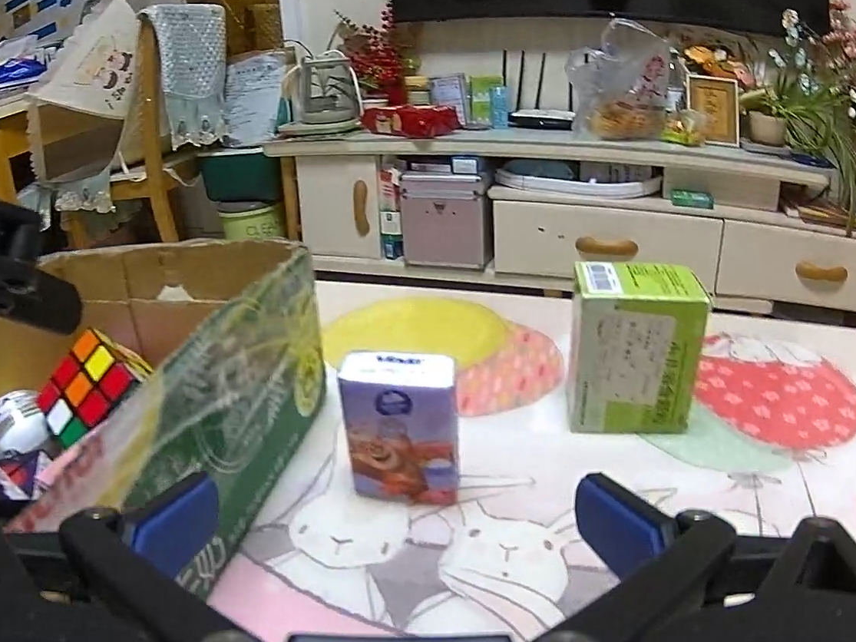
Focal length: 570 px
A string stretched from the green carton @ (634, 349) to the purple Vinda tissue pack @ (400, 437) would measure 4.8in.
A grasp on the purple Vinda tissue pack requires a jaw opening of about 1.8in.
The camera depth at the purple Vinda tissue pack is 9.2in.
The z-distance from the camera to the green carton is 10.2in.
